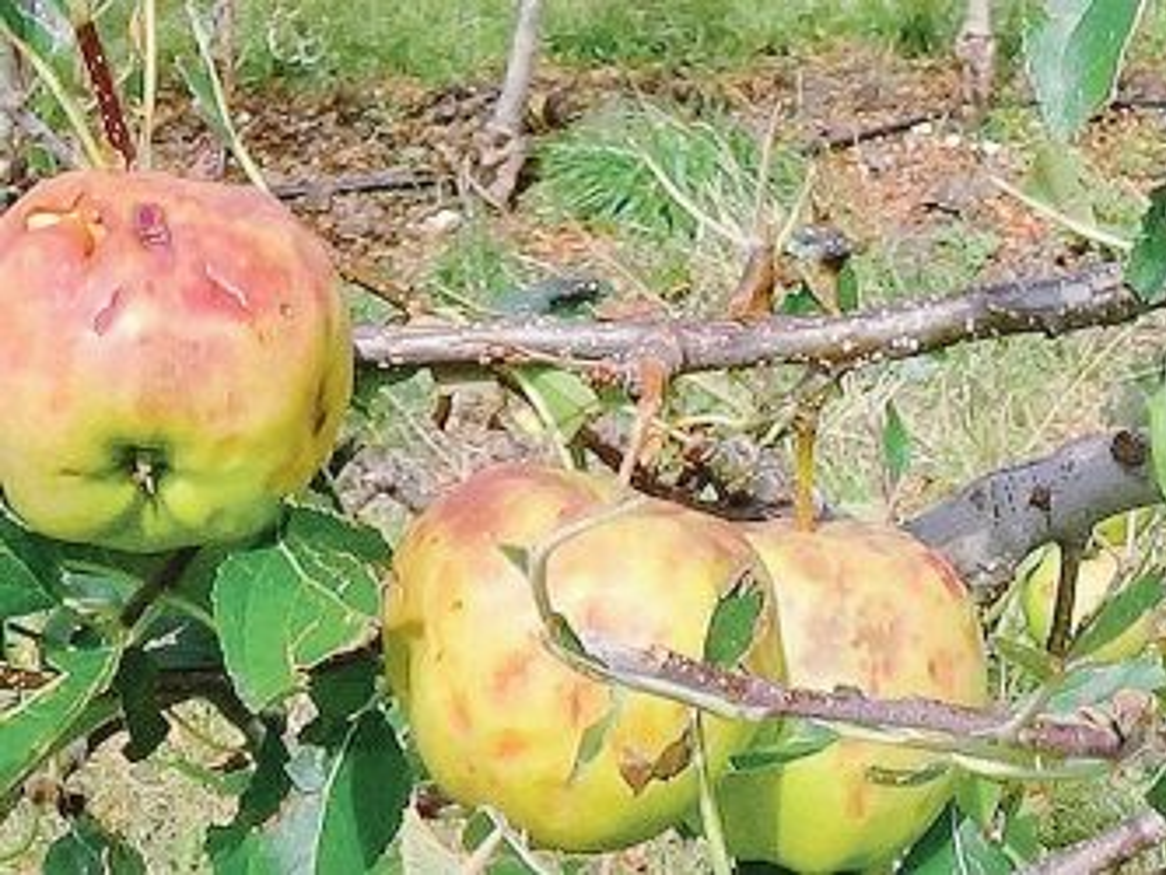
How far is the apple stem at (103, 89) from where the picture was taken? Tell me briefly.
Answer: The apple stem at (103, 89) has a depth from the camera of 76.5 cm.
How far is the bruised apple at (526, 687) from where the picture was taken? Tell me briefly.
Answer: The bruised apple at (526, 687) has a depth from the camera of 76.8 cm.
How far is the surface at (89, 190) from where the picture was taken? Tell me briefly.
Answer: The surface at (89, 190) has a depth from the camera of 76.6 cm.
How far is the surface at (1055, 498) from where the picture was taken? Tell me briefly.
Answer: The surface at (1055, 498) has a depth from the camera of 97.3 cm.
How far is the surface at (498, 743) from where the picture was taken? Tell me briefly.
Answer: The surface at (498, 743) has a depth from the camera of 77.0 cm.
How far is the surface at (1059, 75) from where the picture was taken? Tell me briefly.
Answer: The surface at (1059, 75) has a depth from the camera of 76.3 cm.
